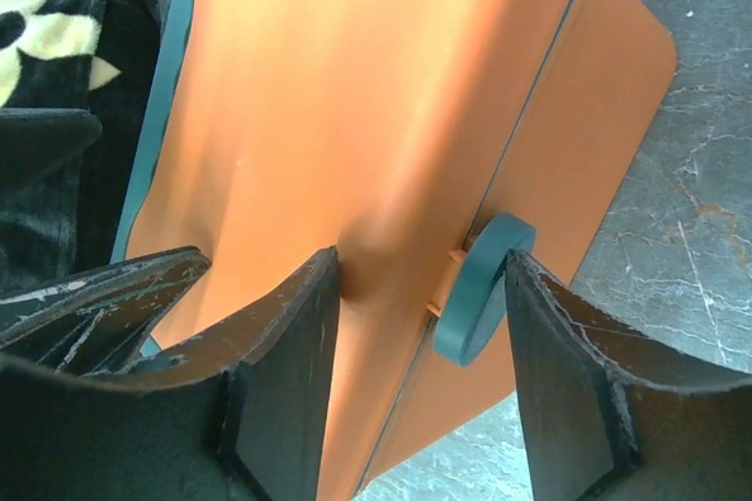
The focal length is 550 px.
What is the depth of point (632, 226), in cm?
25.6
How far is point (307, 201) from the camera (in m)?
0.16
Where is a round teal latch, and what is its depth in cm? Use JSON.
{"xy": [474, 310], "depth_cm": 15.0}
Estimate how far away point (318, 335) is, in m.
0.11
